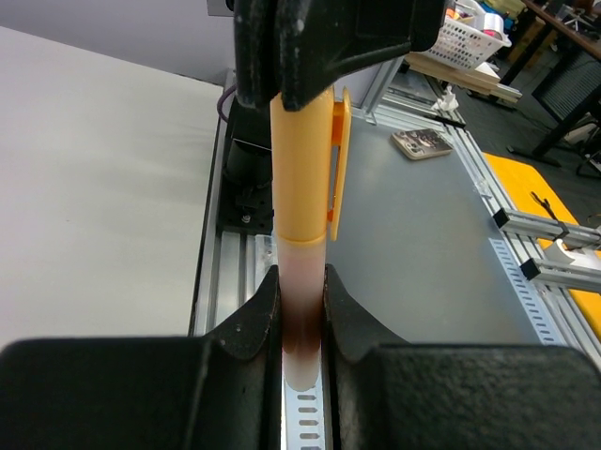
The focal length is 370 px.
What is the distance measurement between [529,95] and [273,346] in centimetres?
514.8

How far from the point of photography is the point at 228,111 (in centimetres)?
61.4

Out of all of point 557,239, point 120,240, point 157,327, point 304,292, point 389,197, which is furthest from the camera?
point 557,239

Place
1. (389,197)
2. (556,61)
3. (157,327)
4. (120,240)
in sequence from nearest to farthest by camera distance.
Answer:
(157,327)
(120,240)
(389,197)
(556,61)

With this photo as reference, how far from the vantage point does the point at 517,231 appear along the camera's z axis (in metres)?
0.672

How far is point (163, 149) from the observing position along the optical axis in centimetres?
50.5

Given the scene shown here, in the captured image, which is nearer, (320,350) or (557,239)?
(320,350)

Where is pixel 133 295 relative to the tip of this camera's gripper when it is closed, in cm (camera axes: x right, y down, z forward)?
(-16.6, 4.9, 20.9)

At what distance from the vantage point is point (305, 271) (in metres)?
0.106

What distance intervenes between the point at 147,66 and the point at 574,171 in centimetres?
382.3

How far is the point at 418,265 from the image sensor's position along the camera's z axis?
526mm

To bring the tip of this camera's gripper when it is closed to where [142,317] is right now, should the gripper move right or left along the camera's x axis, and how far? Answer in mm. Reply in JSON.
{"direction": "left", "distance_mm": 154}

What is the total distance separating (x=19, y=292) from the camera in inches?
12.77

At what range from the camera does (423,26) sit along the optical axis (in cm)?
10.9

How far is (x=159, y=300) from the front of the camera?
364 mm

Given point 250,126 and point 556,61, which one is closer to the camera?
point 250,126

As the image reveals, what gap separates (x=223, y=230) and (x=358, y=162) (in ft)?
0.982

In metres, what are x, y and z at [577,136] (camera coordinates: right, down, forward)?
(2.678, -0.891, 3.593)

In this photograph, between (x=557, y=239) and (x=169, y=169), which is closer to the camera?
(x=169, y=169)

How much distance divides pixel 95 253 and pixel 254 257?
0.166 m

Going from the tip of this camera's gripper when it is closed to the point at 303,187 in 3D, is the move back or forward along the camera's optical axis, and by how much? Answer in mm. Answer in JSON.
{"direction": "back", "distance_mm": 61}

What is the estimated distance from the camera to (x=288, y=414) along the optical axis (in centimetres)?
33.4

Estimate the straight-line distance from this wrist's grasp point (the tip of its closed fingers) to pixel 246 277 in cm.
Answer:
27.4

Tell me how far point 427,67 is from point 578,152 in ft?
11.976

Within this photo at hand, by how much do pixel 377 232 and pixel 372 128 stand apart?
0.945 ft

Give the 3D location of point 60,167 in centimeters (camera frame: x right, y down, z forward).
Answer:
(-28.8, -7.0, 42.7)

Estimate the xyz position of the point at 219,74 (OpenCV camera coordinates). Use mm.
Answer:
(-170, -299, 718)
